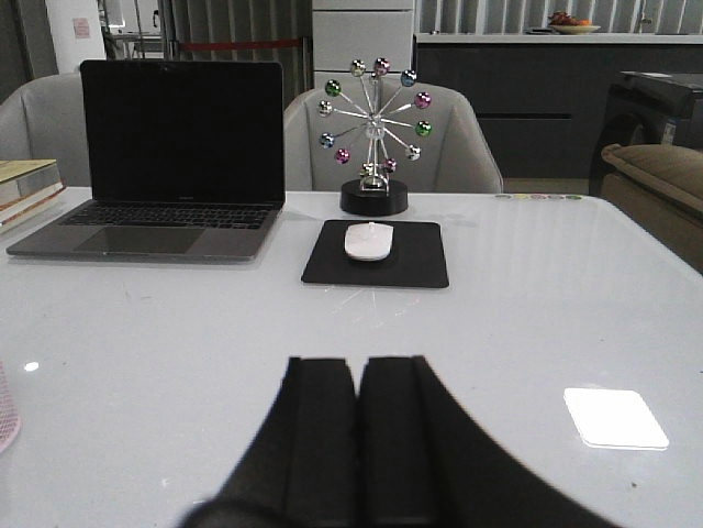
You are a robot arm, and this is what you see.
How far does the camera sit from point (44, 252), in m? Round it. Format: JSON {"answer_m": 0.65}
How far away does point (266, 211) sit from the point where this was shot, in m? Round it. Format: JSON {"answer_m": 0.78}
From the camera, how far is point (688, 341), in m? Round it. Format: JSON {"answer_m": 0.48}
Which is further off, point (235, 227) or point (24, 428)? Format: JSON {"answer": "point (235, 227)"}
How long would a straight line from point (235, 227) to point (266, 211) be, in m? Round it. Format: JSON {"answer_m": 0.07}
Judge whether point (445, 254) lies more than 1m away from the camera. Format: JSON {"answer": false}
